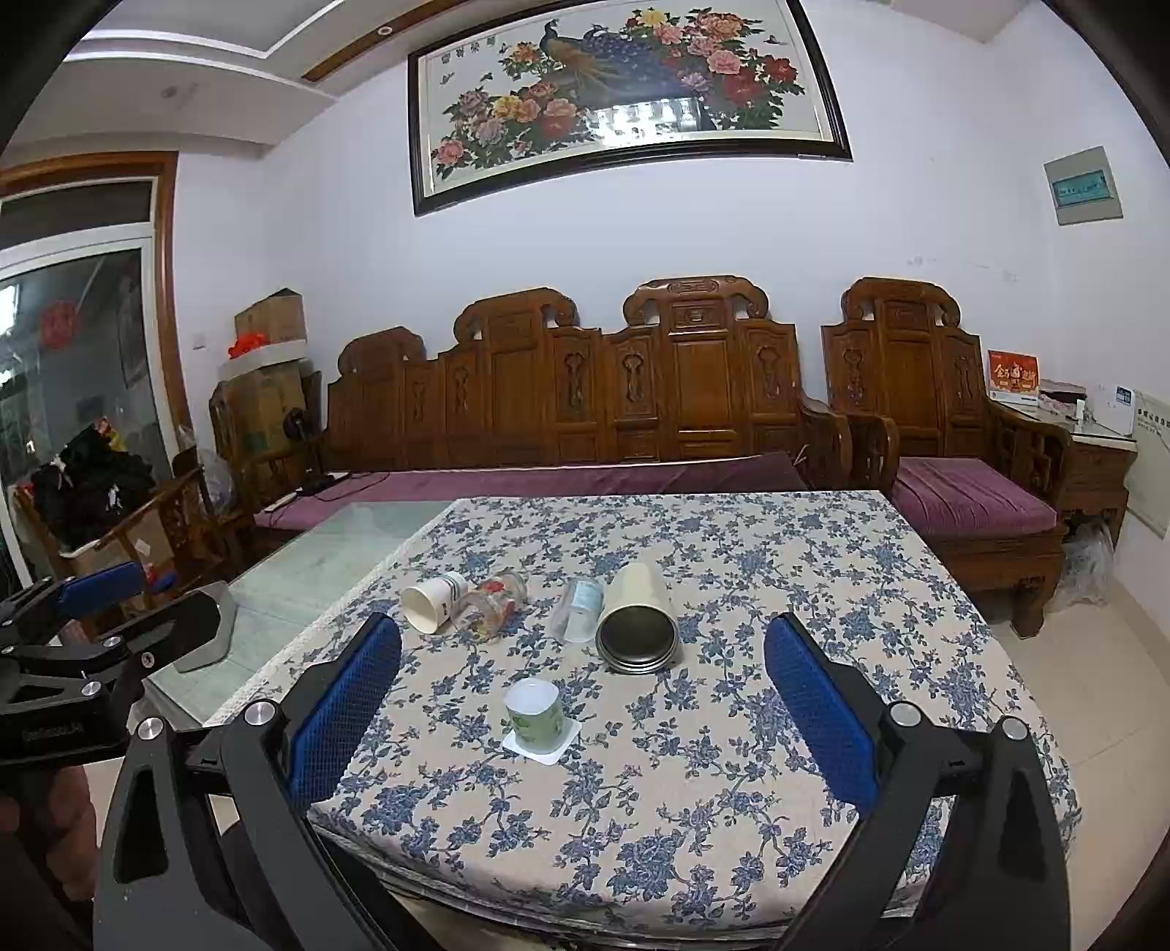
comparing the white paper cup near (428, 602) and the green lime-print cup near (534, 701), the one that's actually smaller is the green lime-print cup.
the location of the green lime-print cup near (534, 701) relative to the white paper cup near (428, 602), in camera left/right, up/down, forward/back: 16 cm to the right, 4 cm down and 19 cm back
